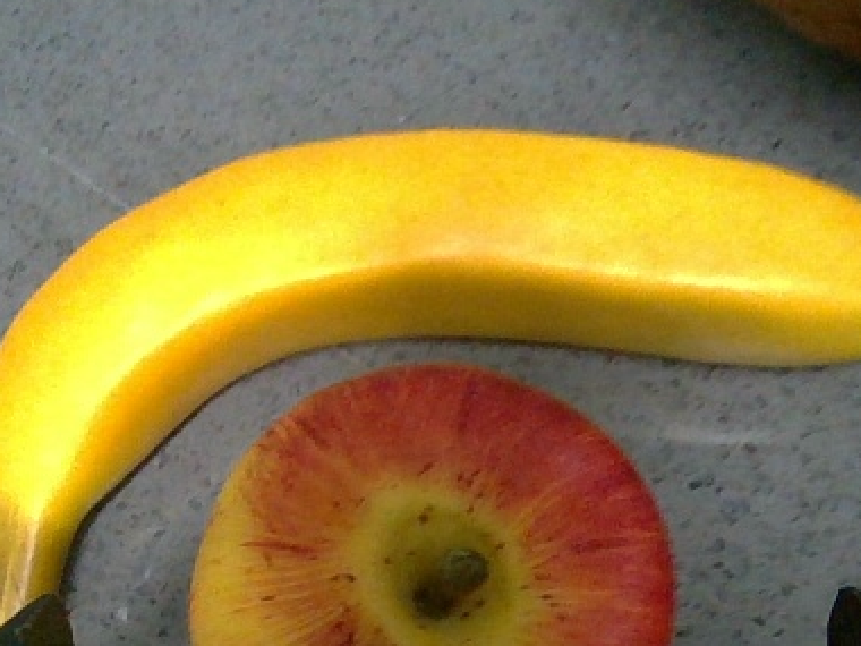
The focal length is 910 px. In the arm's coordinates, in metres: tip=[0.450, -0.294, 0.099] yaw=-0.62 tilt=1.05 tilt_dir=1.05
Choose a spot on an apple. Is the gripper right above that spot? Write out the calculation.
Apple: pixel (431, 606)
Where the gripper would land: (437, 634)
Offset right in the picture ≈ -0.001 m
Offset up in the picture ≈ 0.004 m
Picture right, in the arm's axes = (cos(yaw), sin(yaw)) = (cos(-0.62), sin(-0.62)) = (0.814, -0.581)
Picture up, in the arm's axes = (-sin(yaw), cos(yaw)) = (0.581, 0.814)
Move = offset right × picture right + offset up × picture up = -0.001 × (0.814, -0.581) + 0.004 × (0.581, 0.814) = (0.002, 0.004) m
Goal = tip + move = (0.450, -0.294) + (0.002, 0.004) = (0.452, -0.290) m
Length of the move = √(0.002² + 0.004²) = 0.004 m
Lined up (within 0.02 m)? 0.004 < 0.02, so yes
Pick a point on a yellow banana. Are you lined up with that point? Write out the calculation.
Yellow banana: pixel (422, 277)
Where the gripper would land: (437, 634)
Offset right in the picture ≈ -0.001 m
Offset up in the picture ≈ 0.074 m
Picture right, in the arm's axes = (cos(yaw), sin(yaw)) = (cos(-0.62), sin(-0.62)) = (0.814, -0.581)
Picture up, in the arm's axes = (-sin(yaw), cos(yaw)) = (0.581, 0.814)
Move = offset right × picture right + offset up × picture up = -0.001 × (0.814, -0.581) + 0.074 × (0.581, 0.814) = (0.042, 0.061) m
Goal = tip + move = (0.450, -0.294) + (0.042, 0.061) = (0.492, -0.233) m
Length of the move = √(0.042² + 0.061²) = 0.074 m
Lined up (within 0.02 m)? 0.074 ≥ 0.02, so no
